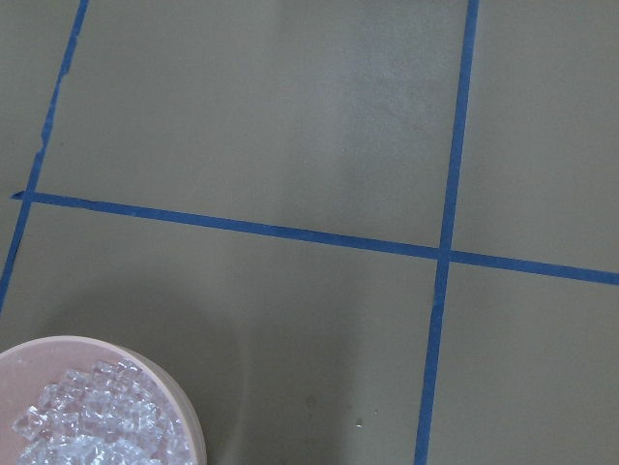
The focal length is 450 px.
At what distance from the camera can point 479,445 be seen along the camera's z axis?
1.193 ft

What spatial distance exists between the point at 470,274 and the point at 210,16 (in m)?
0.363

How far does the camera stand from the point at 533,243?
1.278 ft

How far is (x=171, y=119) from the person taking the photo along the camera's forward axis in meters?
0.445

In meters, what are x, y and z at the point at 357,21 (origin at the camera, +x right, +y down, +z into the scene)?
(0.046, -0.208, 0.446)

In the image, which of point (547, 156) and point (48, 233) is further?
point (48, 233)

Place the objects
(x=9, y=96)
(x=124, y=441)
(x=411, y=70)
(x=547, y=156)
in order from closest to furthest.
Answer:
(x=124, y=441) < (x=547, y=156) < (x=411, y=70) < (x=9, y=96)

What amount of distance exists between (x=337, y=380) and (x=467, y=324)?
0.399 ft

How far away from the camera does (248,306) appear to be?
403 mm

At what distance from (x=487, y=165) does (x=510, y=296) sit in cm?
11.9

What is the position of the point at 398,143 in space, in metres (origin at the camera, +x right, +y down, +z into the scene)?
(0.082, -0.081, 0.418)

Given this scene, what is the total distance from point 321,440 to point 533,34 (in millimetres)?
420

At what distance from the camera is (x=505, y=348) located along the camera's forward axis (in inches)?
14.79

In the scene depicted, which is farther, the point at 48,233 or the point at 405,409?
the point at 48,233

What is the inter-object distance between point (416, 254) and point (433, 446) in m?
0.159

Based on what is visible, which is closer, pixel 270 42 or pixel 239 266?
pixel 239 266

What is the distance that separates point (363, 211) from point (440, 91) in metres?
0.138

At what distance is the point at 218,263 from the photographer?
41.3 centimetres

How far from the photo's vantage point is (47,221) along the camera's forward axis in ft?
1.434

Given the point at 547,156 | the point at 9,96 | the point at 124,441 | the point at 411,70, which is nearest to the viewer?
the point at 124,441

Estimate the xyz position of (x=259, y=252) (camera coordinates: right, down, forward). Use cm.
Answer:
(-4.7, 2.0, 41.1)

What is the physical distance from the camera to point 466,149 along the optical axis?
411mm

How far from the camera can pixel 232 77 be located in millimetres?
447
